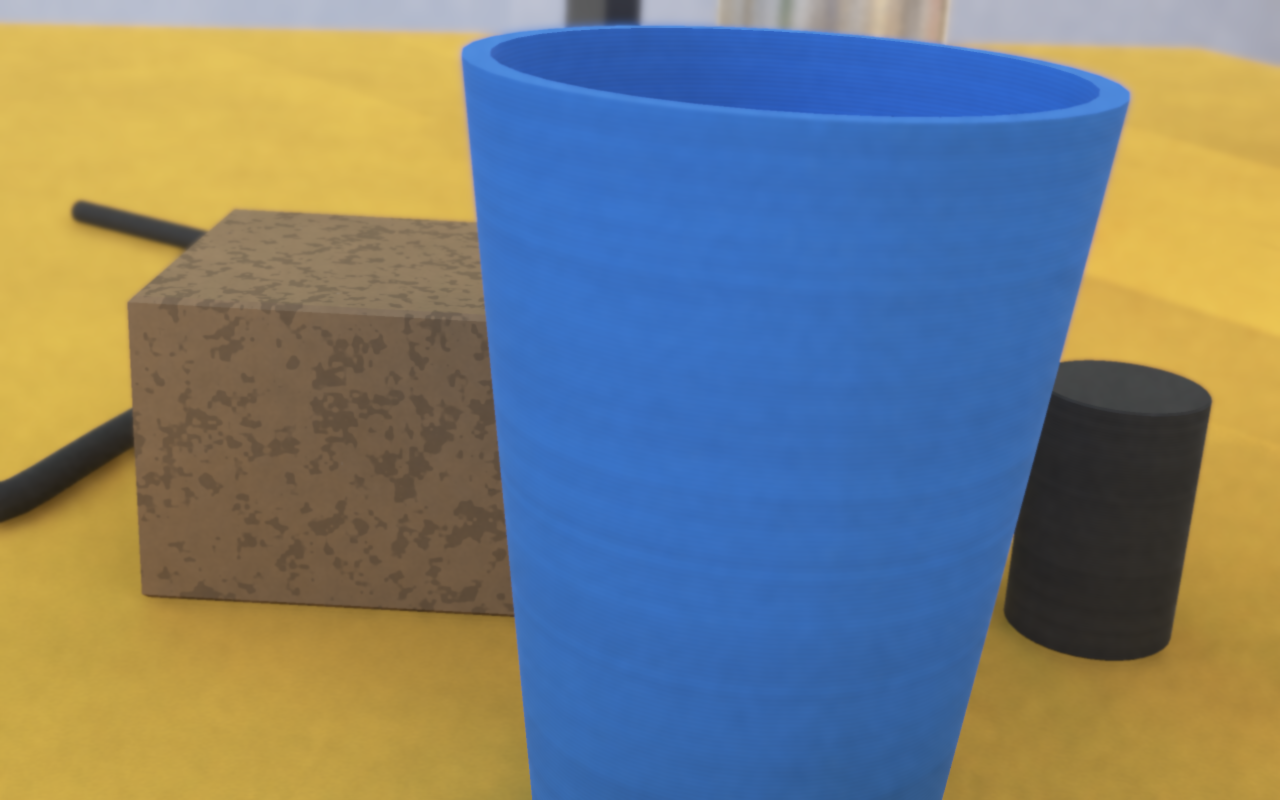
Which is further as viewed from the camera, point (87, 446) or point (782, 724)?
point (87, 446)

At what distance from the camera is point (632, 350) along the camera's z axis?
153 millimetres

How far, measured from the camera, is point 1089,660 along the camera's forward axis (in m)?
0.245

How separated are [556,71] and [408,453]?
7.1 centimetres

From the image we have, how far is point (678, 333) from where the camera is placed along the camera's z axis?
0.492 ft

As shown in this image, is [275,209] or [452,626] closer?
[452,626]

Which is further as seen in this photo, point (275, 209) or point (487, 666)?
point (275, 209)

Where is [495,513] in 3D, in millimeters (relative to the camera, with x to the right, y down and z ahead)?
(-21, 17, 242)

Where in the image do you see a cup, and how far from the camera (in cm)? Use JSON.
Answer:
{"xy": [768, 387], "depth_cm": 15.0}

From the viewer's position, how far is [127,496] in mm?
283

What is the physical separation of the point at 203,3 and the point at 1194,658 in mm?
3243

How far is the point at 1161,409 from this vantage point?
0.234 metres

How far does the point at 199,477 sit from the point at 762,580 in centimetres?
11.2

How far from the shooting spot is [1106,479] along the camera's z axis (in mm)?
236

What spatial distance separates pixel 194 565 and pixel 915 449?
130 mm

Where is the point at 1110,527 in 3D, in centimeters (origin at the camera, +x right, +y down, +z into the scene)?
(6.8, 1.8, 23.8)

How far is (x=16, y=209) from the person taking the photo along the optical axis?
476mm

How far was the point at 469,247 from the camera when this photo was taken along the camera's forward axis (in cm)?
26.9
